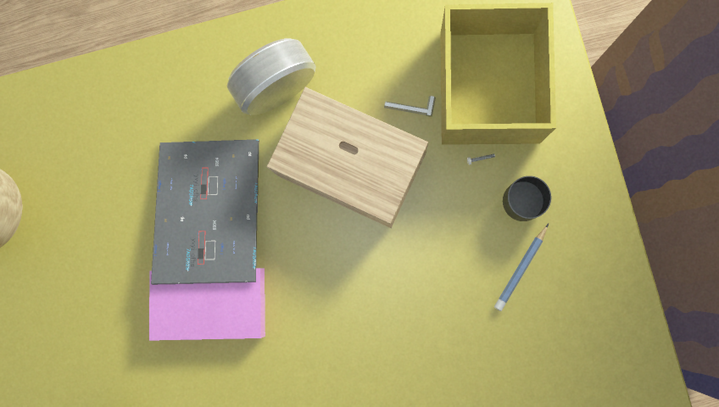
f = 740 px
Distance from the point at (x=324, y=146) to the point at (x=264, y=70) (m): 0.088
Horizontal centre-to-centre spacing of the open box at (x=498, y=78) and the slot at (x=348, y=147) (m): 0.158
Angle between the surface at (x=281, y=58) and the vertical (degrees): 67
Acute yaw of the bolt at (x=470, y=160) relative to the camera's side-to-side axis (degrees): 12
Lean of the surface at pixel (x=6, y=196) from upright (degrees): 2
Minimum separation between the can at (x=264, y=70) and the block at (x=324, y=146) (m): 0.015
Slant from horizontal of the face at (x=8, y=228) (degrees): 86
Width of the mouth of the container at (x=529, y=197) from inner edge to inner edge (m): 0.039
